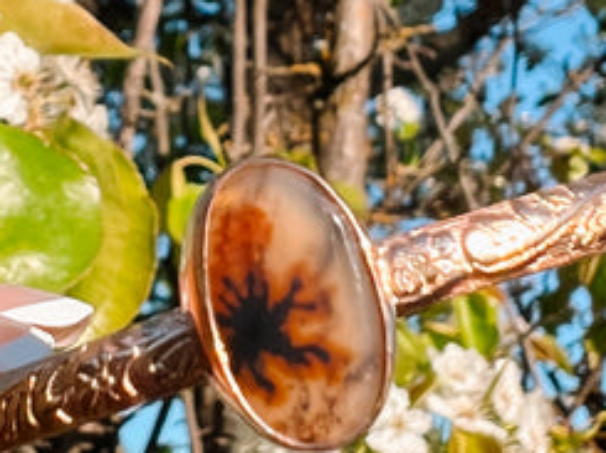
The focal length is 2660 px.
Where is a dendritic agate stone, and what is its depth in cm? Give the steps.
Pixel: (290, 305)
Endpoints: (241, 164), (337, 446)
Apparent size = √((337 - 241)² + (446 - 164)²) = 298 px
Actual size ≈ 2.0 cm
Distance = focal length × actual size / apparent size = 2660 × 2.0 / 298 = 17.9 cm
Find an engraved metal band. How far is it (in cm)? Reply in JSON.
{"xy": [184, 355], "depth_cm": 18.0}
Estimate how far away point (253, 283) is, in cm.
18.0
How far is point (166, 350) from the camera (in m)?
0.181
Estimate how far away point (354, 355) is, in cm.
17.9
